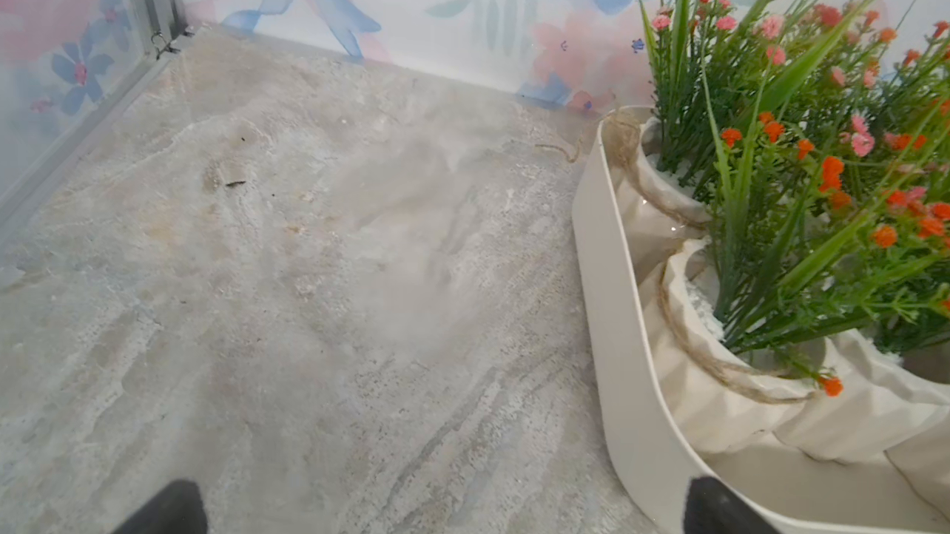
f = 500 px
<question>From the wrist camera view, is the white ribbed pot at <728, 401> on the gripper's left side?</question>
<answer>No.</answer>
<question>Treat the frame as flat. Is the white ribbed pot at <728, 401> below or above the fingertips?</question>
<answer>Above.</answer>
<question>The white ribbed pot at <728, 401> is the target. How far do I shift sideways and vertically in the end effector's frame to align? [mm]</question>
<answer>128 mm right and 83 mm down.</answer>
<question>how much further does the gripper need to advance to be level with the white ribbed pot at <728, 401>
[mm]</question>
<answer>103 mm.</answer>
